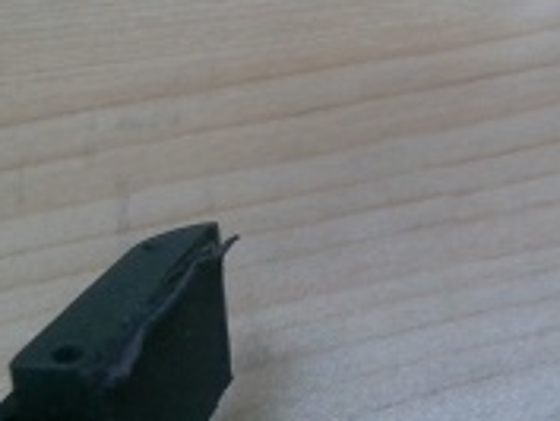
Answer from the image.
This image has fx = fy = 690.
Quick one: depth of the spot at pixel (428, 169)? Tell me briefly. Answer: Depth: 13.8 centimeters.
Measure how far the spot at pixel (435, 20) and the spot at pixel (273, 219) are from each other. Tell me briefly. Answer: Somewhere around 6.4 centimeters.
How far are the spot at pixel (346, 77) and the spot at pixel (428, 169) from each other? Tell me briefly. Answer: Roughly 3.0 centimeters in a straight line.
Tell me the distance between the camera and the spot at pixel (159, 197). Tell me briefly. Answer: Around 14.2 centimeters.
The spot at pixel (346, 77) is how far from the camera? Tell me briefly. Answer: Somewhere near 15.3 centimeters.
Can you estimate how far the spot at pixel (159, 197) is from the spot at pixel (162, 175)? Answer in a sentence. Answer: That's roughly 0.5 centimeters.
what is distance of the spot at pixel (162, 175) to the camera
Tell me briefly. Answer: Looks like 14.4 centimeters.
